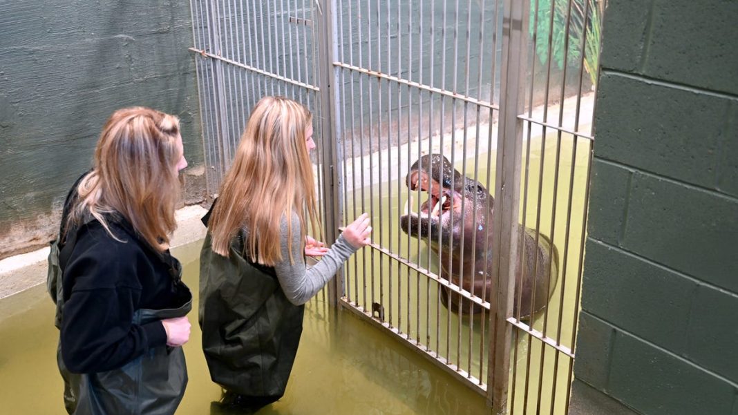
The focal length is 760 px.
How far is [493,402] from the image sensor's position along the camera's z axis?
134 inches

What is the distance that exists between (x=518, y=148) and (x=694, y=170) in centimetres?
98

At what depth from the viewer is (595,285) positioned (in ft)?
7.45

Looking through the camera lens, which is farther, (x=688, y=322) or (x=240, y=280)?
(x=240, y=280)

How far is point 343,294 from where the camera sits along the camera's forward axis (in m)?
4.26

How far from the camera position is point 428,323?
360cm

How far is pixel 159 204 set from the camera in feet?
7.55

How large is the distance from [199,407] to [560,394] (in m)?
1.67

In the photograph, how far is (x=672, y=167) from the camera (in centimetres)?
196

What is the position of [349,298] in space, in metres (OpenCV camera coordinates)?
(-0.11, 0.51, 4.25)

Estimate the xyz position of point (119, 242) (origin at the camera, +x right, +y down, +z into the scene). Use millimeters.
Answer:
(-723, 102, 2207)

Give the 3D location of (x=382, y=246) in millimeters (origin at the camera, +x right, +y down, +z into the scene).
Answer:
(68, 198, 3828)

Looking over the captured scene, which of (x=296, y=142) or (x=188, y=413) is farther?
(x=188, y=413)

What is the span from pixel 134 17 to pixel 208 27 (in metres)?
0.45

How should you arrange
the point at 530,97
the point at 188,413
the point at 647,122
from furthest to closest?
the point at 188,413 → the point at 530,97 → the point at 647,122

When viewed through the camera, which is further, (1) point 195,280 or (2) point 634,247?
(1) point 195,280

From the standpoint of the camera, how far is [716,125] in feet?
6.00

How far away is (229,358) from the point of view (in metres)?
3.18

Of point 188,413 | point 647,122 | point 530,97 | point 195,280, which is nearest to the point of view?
point 647,122

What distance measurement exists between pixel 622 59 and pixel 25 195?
147 inches

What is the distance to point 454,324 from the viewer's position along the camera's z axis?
4.03 m

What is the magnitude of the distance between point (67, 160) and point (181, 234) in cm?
85

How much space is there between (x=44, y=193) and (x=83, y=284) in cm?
275
